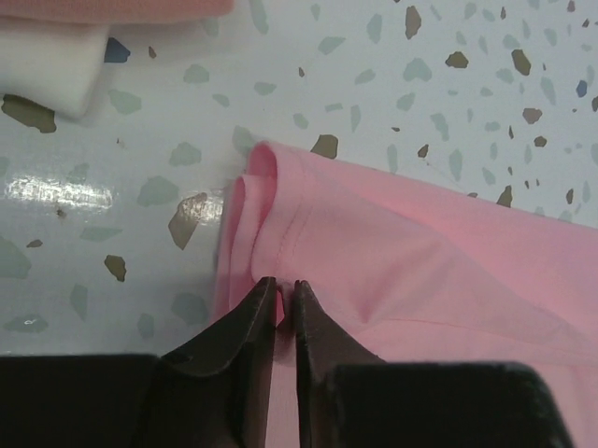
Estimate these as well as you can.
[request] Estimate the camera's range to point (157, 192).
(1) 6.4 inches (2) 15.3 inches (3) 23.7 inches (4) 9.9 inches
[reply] 1
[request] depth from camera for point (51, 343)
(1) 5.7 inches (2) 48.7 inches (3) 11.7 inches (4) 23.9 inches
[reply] 1
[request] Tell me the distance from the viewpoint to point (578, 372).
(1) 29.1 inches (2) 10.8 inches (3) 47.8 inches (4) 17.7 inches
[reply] 2
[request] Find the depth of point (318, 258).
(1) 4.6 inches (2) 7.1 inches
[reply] 2
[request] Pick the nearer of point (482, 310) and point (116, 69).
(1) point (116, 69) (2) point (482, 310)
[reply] 1
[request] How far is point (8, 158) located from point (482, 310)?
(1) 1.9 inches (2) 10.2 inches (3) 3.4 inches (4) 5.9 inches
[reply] 2
